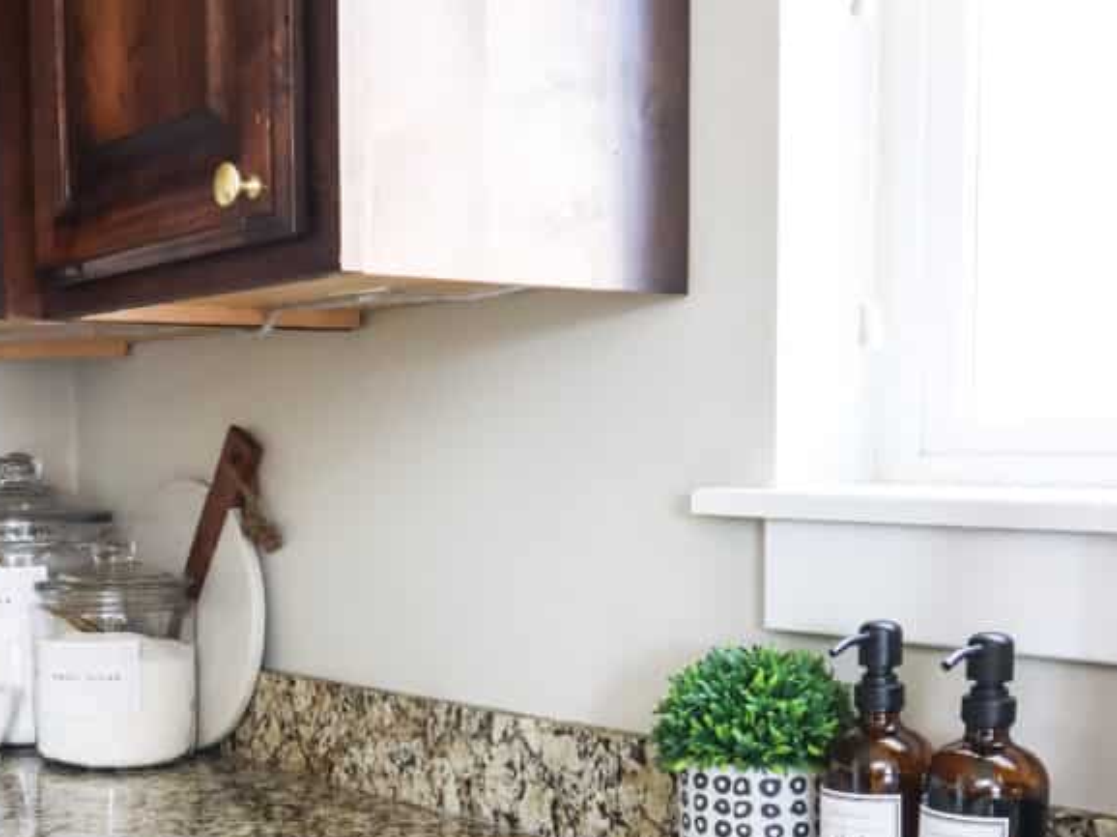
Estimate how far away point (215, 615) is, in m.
1.85
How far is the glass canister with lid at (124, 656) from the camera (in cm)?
179.3
